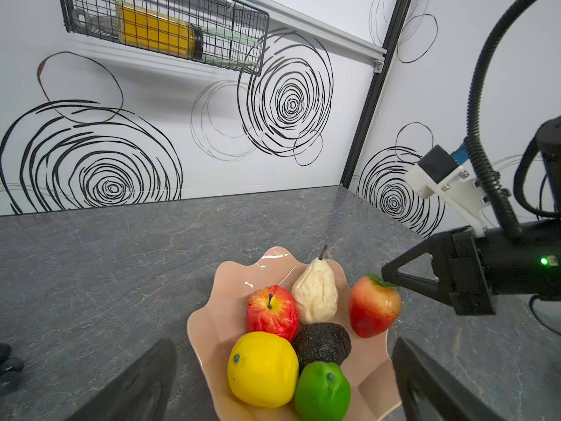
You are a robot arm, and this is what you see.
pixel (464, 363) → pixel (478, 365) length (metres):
0.023
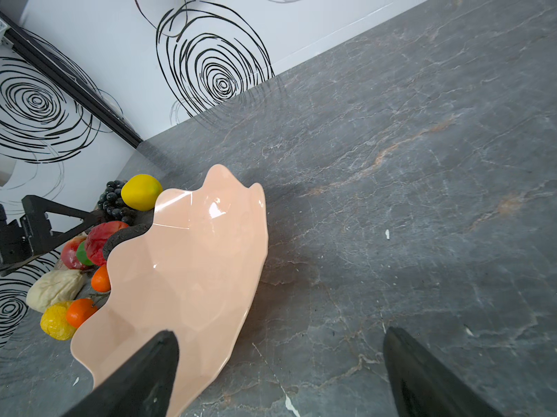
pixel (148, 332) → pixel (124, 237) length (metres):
0.164
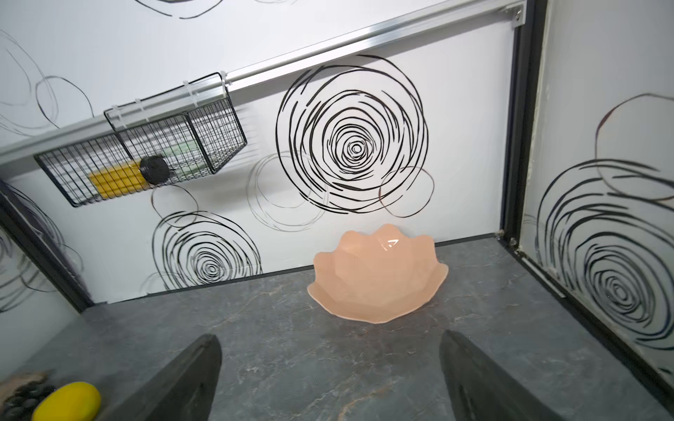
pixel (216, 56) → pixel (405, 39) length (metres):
0.355
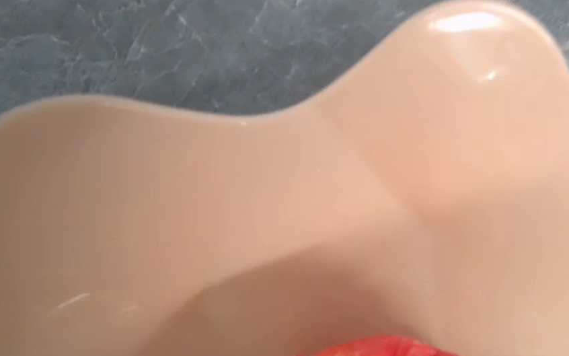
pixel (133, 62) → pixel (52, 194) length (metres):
0.085
